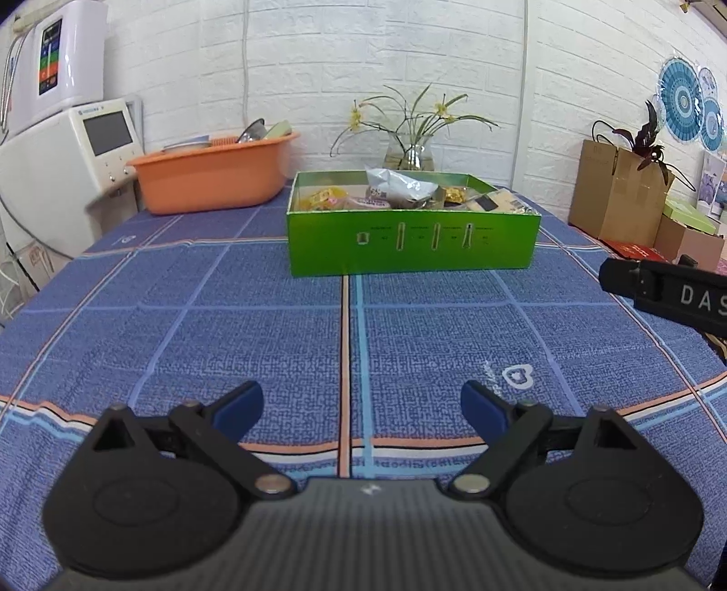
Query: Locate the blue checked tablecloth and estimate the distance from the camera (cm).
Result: (273, 328), 26.4 cm
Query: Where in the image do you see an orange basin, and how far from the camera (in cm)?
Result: (214, 175), 48.3 cm
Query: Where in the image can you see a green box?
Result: (411, 246)
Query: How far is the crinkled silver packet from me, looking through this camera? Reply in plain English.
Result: 35.3 cm, roughly.
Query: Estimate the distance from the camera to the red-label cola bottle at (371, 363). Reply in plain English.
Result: I don't see the red-label cola bottle anywhere in the frame.
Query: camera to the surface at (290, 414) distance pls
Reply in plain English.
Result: Roughly 19.2 cm.
